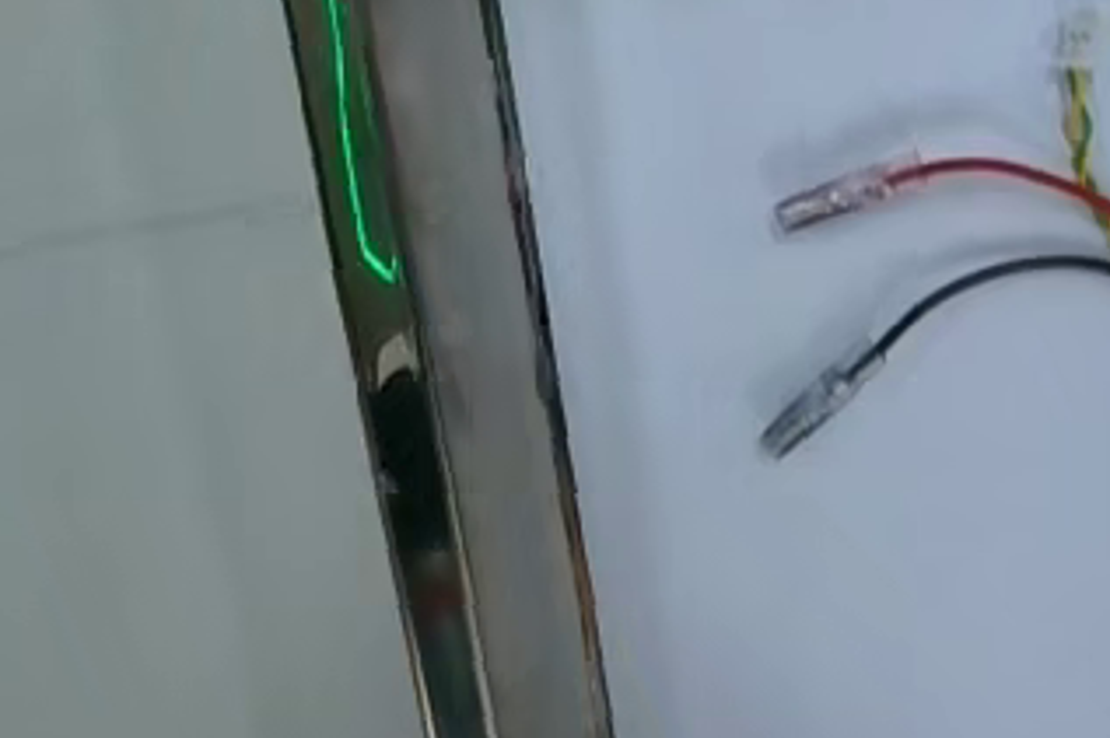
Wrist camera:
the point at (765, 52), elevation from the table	0.0 cm
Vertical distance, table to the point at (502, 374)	1.6 cm
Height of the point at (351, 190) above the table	3.4 cm
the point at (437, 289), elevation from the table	2.8 cm
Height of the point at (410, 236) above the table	3.1 cm
